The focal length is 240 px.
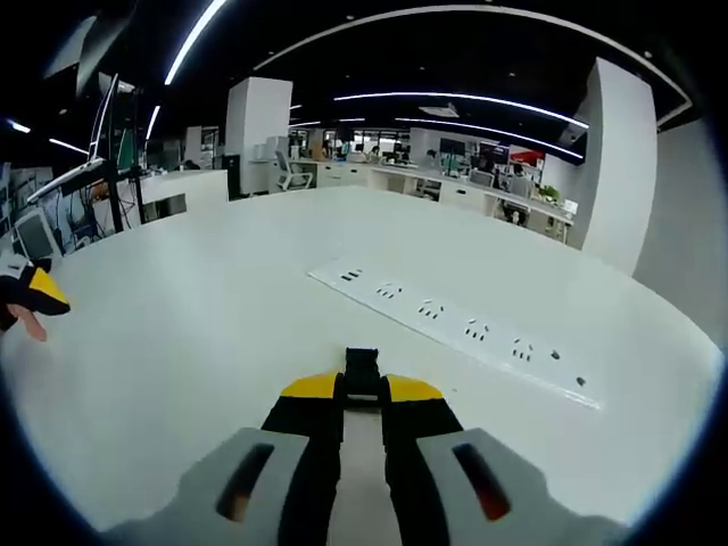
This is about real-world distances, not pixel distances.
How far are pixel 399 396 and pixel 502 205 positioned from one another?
14.774ft

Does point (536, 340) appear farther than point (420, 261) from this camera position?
No

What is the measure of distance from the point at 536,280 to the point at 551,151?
5.953 metres

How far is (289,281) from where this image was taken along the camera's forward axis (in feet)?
0.717

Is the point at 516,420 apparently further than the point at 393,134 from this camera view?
No

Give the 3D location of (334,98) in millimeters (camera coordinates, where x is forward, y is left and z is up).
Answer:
(4397, 627, 3943)

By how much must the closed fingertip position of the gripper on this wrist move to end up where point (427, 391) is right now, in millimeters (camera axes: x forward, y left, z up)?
(-42, -15, 7)

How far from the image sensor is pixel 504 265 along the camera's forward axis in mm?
298

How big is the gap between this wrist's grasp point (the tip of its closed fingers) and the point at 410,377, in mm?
20

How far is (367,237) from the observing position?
1.128ft

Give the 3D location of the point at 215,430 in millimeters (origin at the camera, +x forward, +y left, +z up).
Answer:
(83, 74, -80)

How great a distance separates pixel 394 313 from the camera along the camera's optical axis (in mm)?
189

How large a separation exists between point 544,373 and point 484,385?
0.058m

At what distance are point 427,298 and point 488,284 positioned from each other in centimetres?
9.0

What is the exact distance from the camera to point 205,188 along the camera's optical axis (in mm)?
1499

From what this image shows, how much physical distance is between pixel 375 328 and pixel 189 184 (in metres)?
1.929

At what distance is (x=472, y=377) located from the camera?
0.131 m

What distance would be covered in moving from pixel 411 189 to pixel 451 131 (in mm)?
2752

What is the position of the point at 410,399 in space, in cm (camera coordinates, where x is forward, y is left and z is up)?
(8.0, -1.8, -4.8)

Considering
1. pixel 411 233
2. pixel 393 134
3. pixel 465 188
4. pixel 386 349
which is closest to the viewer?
pixel 386 349

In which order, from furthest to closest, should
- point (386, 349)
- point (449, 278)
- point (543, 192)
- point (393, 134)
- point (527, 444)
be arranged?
point (393, 134) > point (543, 192) > point (449, 278) > point (386, 349) > point (527, 444)

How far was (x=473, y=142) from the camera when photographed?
162.53 inches

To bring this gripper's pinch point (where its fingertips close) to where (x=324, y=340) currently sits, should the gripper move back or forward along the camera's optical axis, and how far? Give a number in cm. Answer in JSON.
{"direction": "forward", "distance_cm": 2.8}

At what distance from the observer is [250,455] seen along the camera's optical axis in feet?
0.147

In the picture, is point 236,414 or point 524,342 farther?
point 524,342

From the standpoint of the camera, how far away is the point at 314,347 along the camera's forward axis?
149 millimetres

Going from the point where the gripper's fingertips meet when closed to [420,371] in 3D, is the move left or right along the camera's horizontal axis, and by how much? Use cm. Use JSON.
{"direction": "right", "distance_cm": 2.4}
